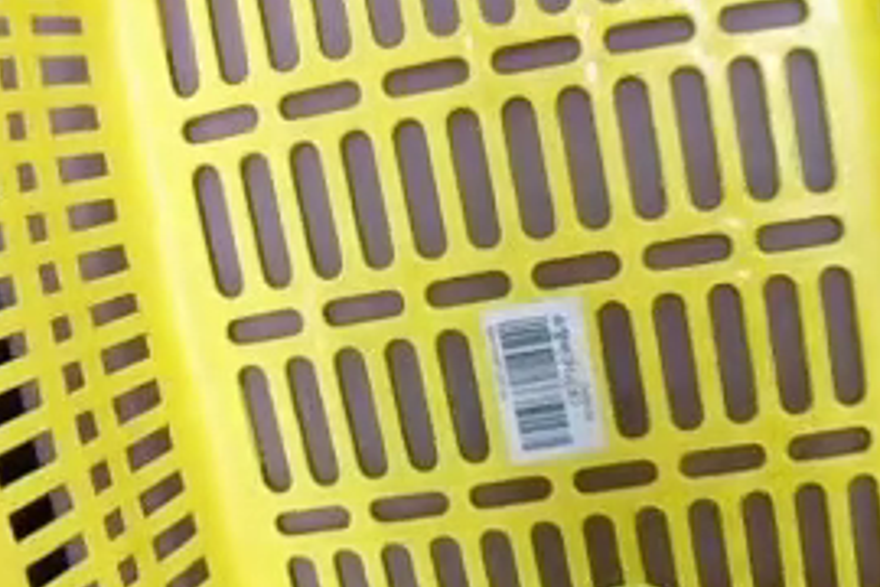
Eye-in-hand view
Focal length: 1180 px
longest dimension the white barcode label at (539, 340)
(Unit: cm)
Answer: 3.9 cm
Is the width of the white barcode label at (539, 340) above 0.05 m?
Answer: No
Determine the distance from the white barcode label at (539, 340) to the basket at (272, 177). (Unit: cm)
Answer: 8.0 cm
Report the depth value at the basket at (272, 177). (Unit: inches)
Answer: 11.2 in
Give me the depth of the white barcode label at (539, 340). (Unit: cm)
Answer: 29.1 cm
